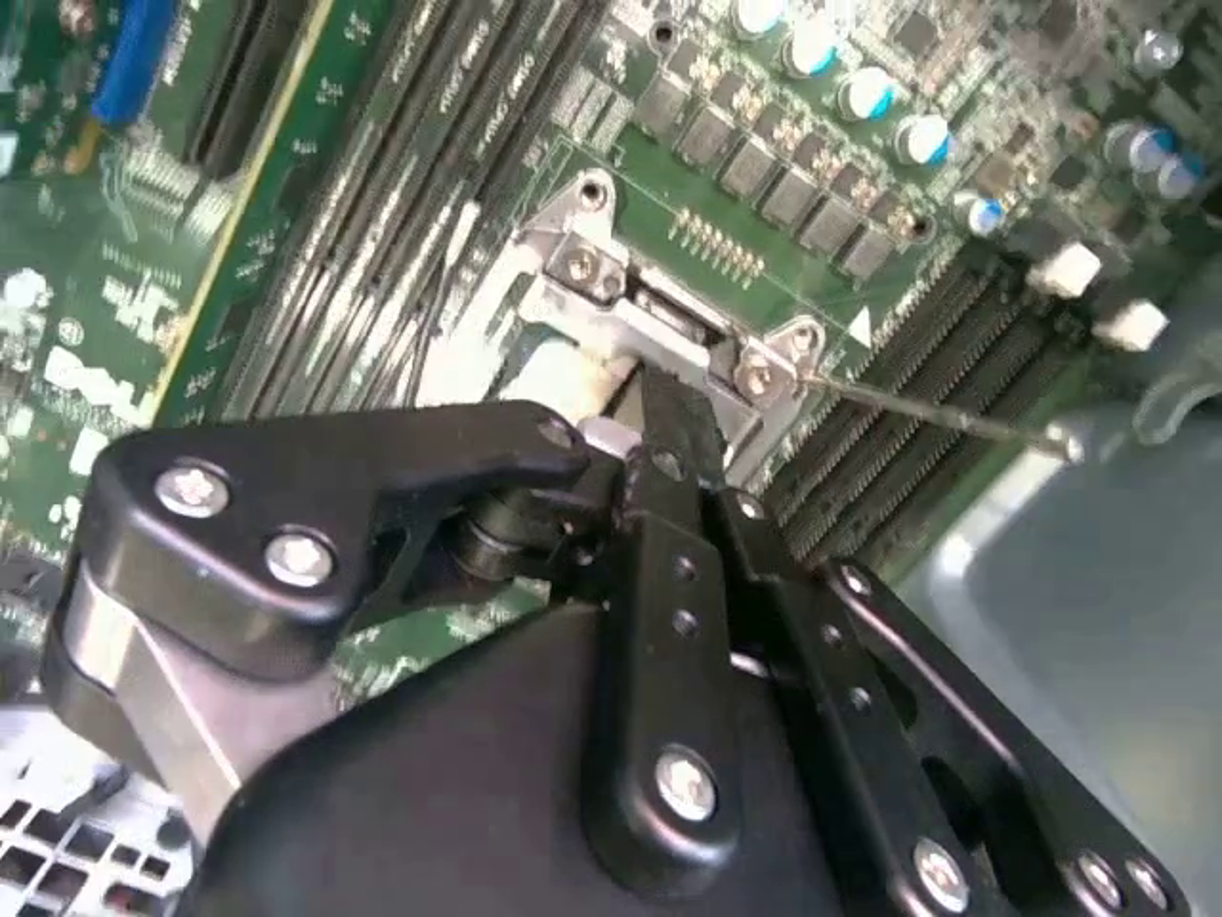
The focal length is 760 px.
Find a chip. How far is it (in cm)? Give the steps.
Location: (833, 224)
Opposite edges: (814, 251), (845, 205)
Span in pixels = √((845 - 814)² + (251 - 205)²) = 55 px
Physical span ≈ 1.1 cm
Depth = focal length · physical span / span in pixels = 760 · 1.1 / 55 = 15.2 cm
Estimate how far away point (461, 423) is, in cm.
10.6
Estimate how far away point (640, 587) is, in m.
0.09
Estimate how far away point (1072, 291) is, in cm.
14.7
